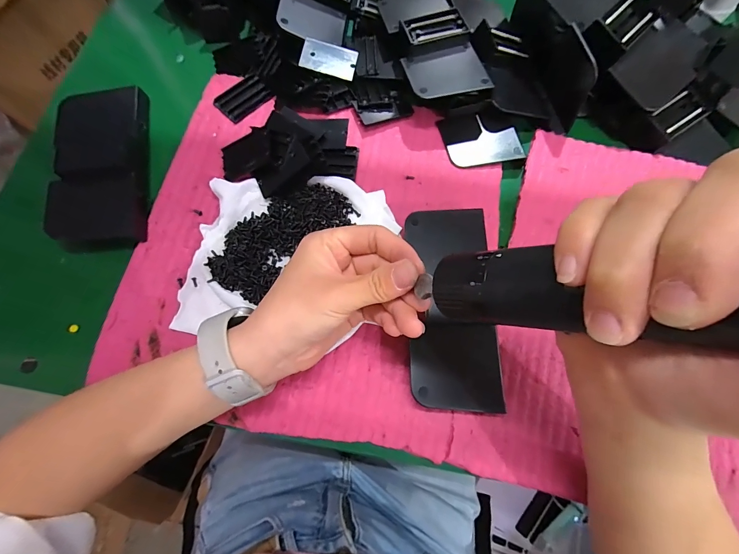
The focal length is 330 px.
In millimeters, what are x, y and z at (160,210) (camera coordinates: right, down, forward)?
(-188, -60, 299)

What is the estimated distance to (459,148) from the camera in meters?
0.331

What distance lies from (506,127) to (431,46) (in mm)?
105

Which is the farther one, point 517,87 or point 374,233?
point 517,87

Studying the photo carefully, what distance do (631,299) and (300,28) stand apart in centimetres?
38.7

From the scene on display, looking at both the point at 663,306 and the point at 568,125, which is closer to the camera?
the point at 663,306

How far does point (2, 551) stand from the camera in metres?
0.173

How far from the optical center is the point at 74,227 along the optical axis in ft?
0.975

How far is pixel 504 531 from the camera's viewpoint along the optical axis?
802 mm

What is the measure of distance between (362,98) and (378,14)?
0.330ft

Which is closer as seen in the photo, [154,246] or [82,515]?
[82,515]

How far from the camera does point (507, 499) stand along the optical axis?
0.836 metres

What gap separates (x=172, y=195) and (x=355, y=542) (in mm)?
383

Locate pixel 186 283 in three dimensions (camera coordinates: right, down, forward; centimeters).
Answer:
(-15.5, 0.5, 28.1)

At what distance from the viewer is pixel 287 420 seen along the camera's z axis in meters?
0.256

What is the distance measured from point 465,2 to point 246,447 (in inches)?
23.76

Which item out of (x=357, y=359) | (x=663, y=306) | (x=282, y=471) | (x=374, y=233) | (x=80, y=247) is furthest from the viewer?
(x=282, y=471)

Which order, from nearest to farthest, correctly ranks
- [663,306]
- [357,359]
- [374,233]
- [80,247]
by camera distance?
[663,306] → [374,233] → [357,359] → [80,247]

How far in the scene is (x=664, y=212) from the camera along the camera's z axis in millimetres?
93

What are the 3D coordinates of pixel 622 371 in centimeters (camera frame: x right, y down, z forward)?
(9.2, 3.5, 12.2)

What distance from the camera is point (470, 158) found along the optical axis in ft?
1.079

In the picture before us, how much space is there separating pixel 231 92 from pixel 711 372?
0.399m

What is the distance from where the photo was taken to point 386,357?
0.893ft
